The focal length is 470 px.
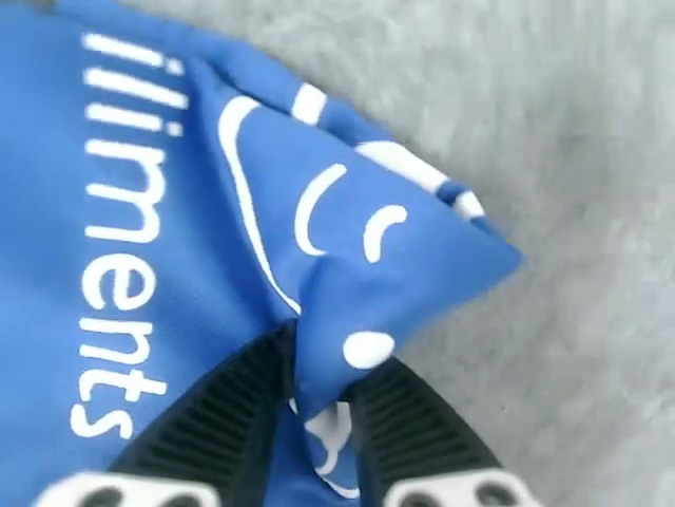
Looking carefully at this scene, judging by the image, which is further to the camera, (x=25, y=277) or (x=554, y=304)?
(x=554, y=304)

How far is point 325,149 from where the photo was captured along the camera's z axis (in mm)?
107

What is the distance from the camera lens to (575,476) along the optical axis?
16.7 centimetres

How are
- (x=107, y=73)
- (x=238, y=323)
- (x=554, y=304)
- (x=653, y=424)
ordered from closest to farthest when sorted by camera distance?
(x=107, y=73), (x=238, y=323), (x=554, y=304), (x=653, y=424)

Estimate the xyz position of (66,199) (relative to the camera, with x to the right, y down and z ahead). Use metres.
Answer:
(-0.062, -0.012, 0.105)

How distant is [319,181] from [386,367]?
45mm

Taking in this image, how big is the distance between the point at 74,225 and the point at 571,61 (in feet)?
0.429

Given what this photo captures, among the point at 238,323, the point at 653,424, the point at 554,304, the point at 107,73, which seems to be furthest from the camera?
the point at 653,424

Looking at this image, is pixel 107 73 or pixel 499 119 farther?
pixel 499 119

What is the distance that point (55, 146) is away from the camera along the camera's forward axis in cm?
10.1

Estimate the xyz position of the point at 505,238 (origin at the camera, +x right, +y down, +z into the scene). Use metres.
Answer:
(0.046, -0.005, 0.138)

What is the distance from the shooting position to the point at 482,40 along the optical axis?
122 millimetres

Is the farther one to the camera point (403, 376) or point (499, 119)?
point (499, 119)

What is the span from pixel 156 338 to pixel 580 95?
0.129 m

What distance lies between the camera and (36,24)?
0.094m

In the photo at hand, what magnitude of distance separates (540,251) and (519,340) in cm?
2.8

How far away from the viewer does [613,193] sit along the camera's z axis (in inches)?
5.53

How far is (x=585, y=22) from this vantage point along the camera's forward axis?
0.413 ft

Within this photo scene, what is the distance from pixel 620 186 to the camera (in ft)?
0.460

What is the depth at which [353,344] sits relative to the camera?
108mm

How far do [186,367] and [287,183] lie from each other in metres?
0.054

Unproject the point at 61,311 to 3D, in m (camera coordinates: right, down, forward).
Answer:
(-0.067, 0.013, 0.113)
